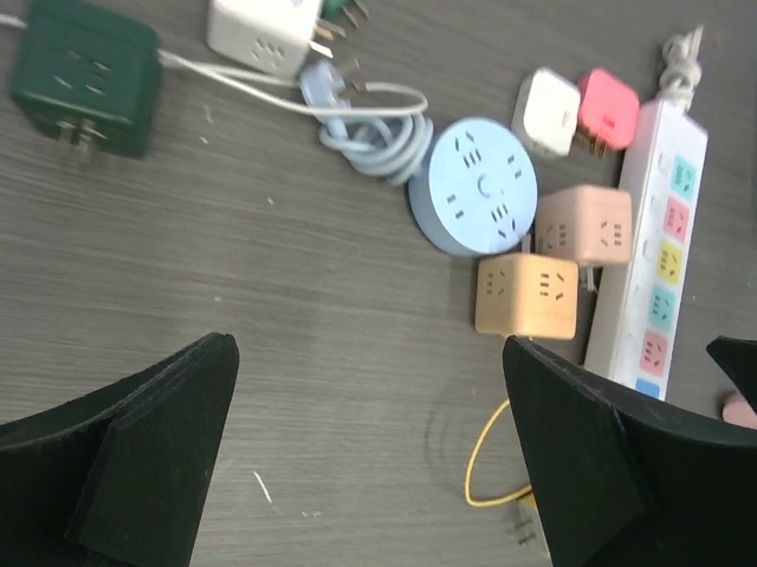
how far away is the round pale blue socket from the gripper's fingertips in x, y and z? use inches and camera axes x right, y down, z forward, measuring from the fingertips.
(2.8, -3.3, 7.3)
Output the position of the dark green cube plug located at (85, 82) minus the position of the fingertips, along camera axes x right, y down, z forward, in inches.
(-5.4, -4.6, 2.8)
